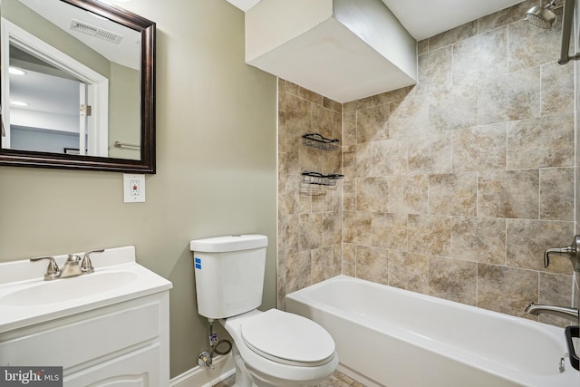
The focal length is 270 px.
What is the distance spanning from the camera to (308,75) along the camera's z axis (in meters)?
2.01

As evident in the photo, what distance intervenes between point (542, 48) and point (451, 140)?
673 mm

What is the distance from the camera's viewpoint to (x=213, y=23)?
5.54 feet

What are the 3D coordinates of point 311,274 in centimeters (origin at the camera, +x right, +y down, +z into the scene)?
(18, 68, 232)

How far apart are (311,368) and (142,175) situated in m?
1.21

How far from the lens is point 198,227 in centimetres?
163

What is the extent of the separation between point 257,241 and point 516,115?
178 centimetres

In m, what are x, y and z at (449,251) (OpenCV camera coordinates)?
(1.15, 0.42, 1.98)

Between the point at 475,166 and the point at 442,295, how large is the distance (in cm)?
96

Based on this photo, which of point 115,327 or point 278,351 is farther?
point 278,351

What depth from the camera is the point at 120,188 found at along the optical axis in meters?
1.34

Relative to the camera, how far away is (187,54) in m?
1.58

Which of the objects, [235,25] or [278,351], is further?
[235,25]

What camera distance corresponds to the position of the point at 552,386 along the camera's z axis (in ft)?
3.66

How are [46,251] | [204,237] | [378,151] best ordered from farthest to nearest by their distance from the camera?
1. [378,151]
2. [204,237]
3. [46,251]

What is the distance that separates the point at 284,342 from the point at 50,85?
59.7 inches

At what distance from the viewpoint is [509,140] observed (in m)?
1.72

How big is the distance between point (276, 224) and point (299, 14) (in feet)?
4.38

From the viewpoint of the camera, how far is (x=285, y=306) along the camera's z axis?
6.89 ft

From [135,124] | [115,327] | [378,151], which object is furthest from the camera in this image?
[378,151]

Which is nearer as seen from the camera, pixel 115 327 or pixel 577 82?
pixel 115 327

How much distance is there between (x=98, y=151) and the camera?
1263 millimetres

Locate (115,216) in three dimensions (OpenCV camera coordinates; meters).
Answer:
(-0.84, 0.11, 1.33)
